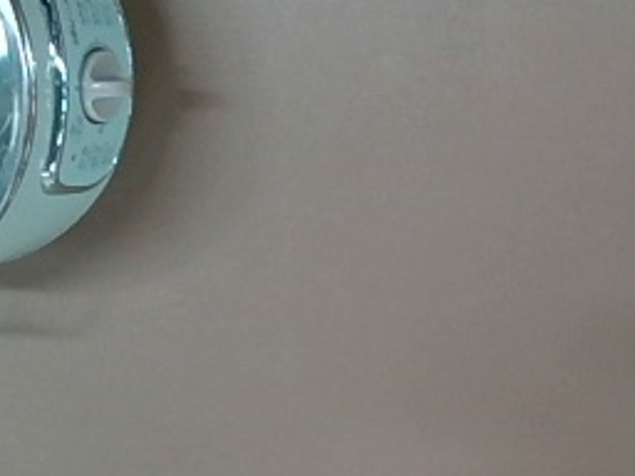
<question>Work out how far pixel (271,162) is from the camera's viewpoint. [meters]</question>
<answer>It's about 0.630 m away.</answer>
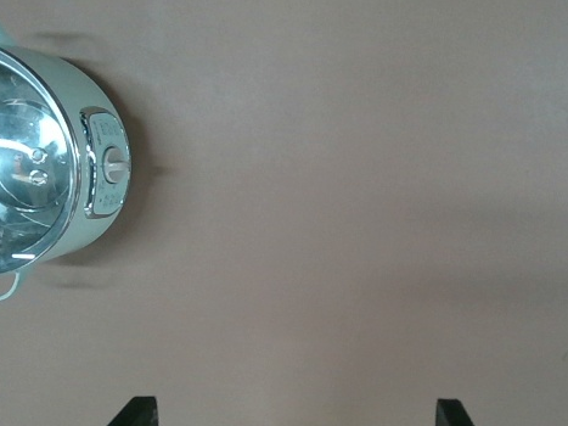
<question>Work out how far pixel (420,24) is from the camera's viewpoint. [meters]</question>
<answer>It's about 0.560 m away.</answer>
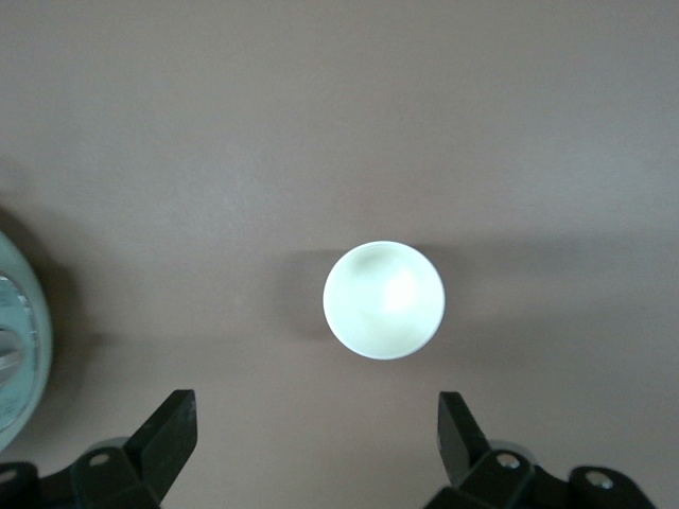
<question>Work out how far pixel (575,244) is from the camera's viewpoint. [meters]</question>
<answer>It's about 0.338 m away.</answer>
